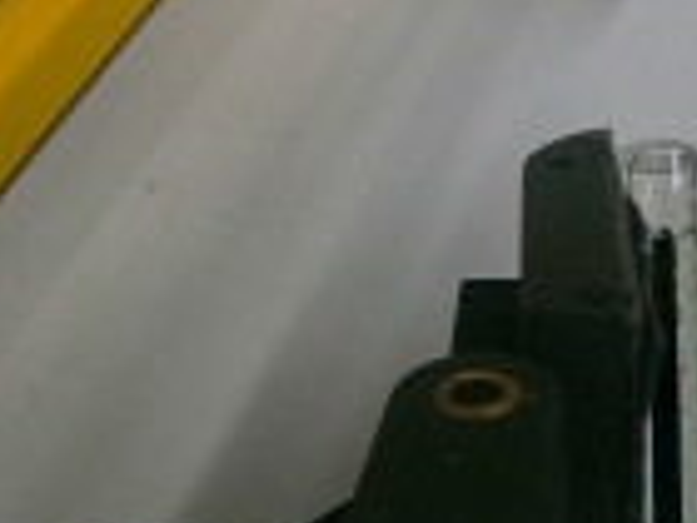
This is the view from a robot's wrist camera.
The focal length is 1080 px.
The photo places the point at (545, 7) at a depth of 183mm.
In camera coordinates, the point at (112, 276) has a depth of 166mm.
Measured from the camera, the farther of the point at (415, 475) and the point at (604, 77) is the point at (604, 77).
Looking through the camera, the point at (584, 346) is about 78mm away.
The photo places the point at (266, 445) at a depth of 154mm.
